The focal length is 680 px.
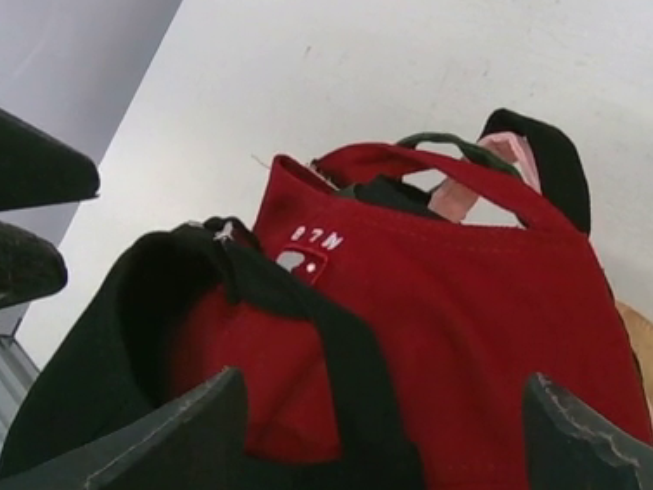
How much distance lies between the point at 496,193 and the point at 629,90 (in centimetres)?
25.2

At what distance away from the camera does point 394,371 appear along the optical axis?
0.183 m

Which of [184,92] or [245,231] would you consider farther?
[184,92]

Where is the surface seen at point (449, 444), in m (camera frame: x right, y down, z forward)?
(0.033, 0.054, 0.177)

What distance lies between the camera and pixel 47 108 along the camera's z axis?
77.3cm

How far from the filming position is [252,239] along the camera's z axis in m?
0.233

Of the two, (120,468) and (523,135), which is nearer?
(120,468)

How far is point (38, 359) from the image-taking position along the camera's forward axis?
2.441ft

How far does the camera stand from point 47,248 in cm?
19.0

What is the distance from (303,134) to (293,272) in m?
0.392

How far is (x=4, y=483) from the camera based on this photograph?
89mm

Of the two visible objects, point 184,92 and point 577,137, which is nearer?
point 577,137

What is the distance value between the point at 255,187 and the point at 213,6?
0.226 metres

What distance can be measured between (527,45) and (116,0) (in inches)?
18.93

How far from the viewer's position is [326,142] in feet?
1.857

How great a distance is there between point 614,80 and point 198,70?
422mm

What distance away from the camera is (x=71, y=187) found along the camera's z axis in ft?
0.858

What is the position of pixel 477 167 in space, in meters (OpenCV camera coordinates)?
(0.050, -0.026, 0.225)

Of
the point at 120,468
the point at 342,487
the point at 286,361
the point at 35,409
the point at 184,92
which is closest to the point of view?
the point at 120,468

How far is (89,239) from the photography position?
0.745m

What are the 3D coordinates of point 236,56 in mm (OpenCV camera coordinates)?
(-82, -176, 673)

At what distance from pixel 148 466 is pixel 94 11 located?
0.749 meters

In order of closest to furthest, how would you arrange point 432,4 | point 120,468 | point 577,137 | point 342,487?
point 120,468, point 342,487, point 577,137, point 432,4
